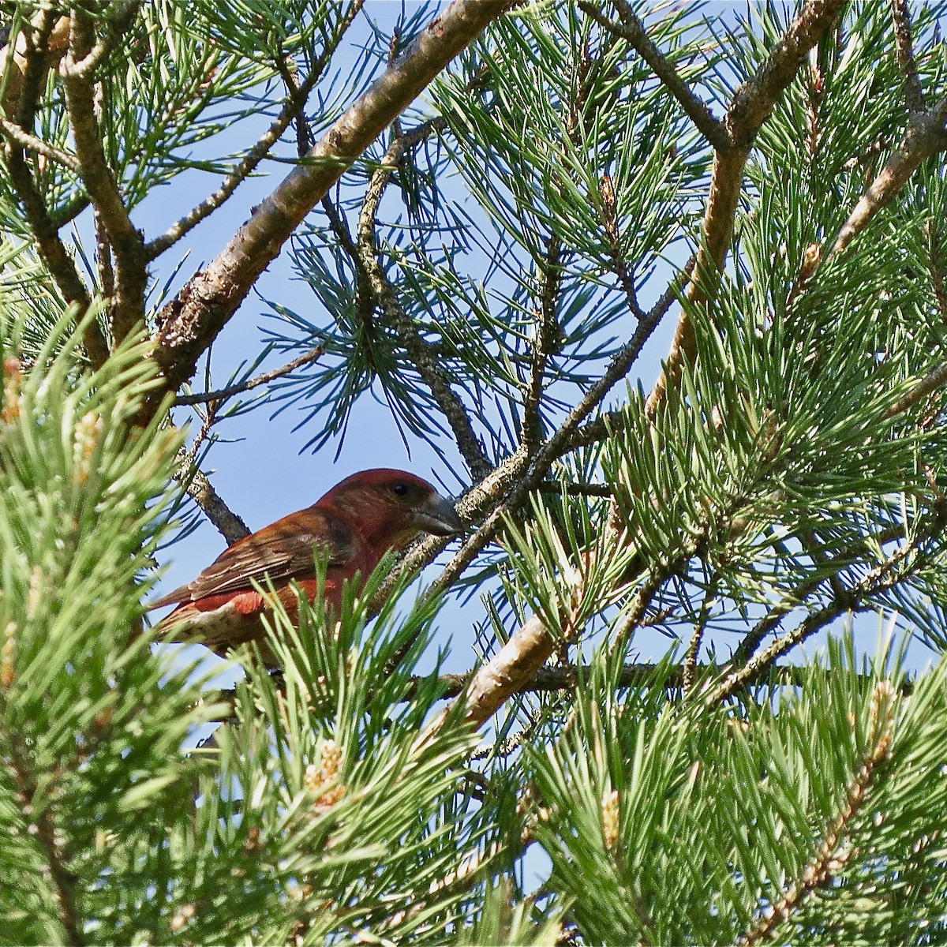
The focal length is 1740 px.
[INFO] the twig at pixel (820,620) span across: 7 millimeters
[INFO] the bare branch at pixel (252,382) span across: 5 millimeters
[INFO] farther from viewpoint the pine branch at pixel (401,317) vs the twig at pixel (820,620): the pine branch
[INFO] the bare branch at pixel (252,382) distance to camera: 851 millimeters
